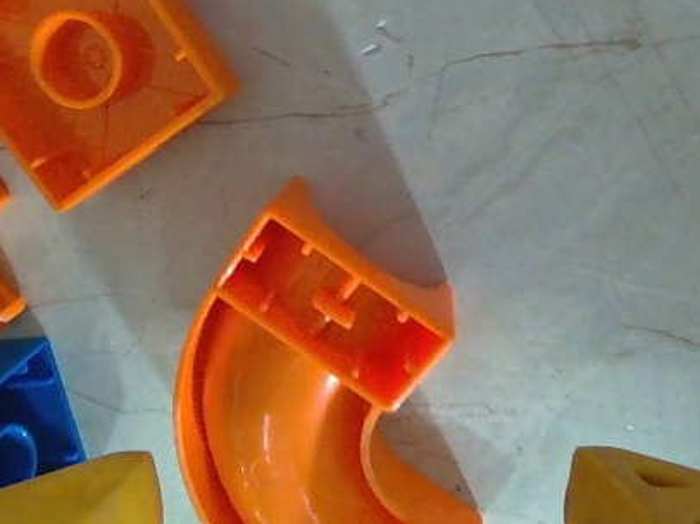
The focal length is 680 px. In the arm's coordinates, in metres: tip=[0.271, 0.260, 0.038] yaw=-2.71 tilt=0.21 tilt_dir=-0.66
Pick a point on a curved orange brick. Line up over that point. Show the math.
Curved orange brick: pixel (309, 455)
Going straight down, the gripper lands at: (369, 433)
Offset right in the picture: about -0.010 m
Offset up in the picture: about -0.005 m
Picture right, in the arm's axes = (cos(yaw), sin(yaw)) = (cos(-2.71), sin(-2.71)) = (-0.908, -0.418)
Picture up, in the arm's axes = (-sin(yaw), cos(yaw)) = (0.418, -0.908)
Move = offset right * picture right + offset up * picture up = -0.010 * (-0.908, -0.418) + (-0.005) * (0.418, -0.908) = (0.007, 0.009) m
Goal = tip + move = (0.271, 0.260) + (0.007, 0.009) = (0.278, 0.269) m
Distance to move = sqrt(0.007^2 + 0.009^2) = 0.011 m
Lined up to begin with (within 0.02 m)? 0.011 < 0.02, so yes
